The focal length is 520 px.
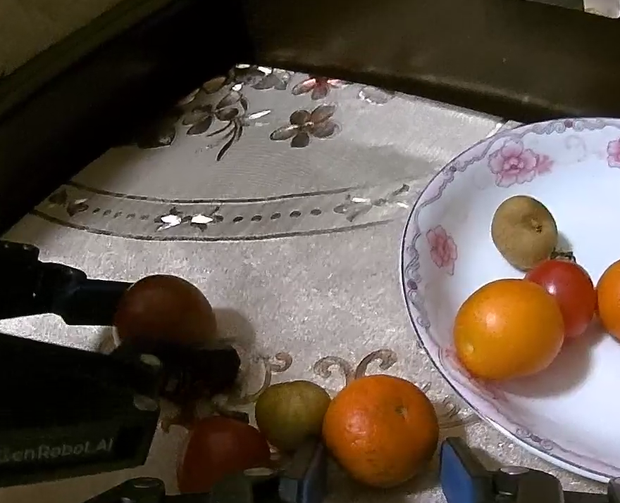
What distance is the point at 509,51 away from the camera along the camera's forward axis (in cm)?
25.4

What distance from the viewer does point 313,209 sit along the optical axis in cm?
26.2

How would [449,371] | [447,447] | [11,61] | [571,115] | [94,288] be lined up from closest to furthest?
[447,447], [449,371], [94,288], [571,115], [11,61]

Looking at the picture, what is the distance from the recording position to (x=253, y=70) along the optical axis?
1.259ft

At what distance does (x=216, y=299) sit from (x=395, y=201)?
3.82 inches

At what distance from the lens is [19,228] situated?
12.39 inches

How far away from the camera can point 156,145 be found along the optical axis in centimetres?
34.8

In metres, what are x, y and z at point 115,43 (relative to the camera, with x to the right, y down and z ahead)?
(-0.153, -0.163, 0.363)

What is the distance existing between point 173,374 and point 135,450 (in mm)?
42

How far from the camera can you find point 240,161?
0.31 meters

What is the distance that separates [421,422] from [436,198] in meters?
0.10

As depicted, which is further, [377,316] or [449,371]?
[377,316]

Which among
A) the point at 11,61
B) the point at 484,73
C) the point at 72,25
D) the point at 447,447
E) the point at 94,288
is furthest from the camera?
the point at 72,25

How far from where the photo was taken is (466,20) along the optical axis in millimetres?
260

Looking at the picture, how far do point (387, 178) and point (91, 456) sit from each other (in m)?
0.20

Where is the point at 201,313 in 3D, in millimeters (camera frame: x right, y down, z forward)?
(-41, 23, 194)

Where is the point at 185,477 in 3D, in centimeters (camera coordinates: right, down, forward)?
(-4.2, 7.0, 15.2)

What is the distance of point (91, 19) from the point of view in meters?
0.34

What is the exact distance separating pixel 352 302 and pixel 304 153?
118 millimetres

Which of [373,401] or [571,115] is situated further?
[571,115]

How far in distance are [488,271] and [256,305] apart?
0.322 ft

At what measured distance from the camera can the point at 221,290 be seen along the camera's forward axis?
0.23 meters
